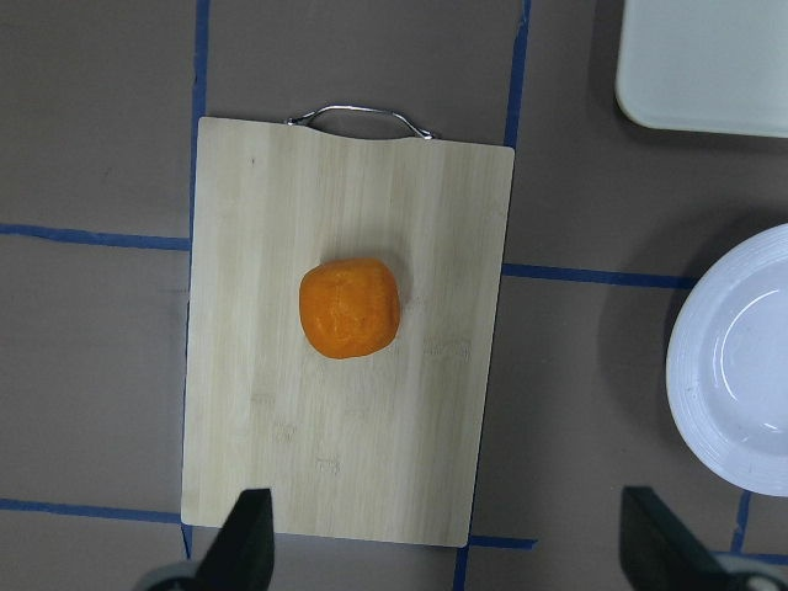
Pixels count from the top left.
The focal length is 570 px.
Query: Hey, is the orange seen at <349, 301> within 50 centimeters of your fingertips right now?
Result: yes
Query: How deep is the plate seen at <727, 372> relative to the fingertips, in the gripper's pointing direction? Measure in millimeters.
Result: 301 millimeters
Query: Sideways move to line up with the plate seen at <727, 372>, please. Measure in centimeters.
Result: right by 25.6 centimeters
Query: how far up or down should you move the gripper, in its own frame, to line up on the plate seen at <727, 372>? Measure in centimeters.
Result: down by 3.6 centimeters
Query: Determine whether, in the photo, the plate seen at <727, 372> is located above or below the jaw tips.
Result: above
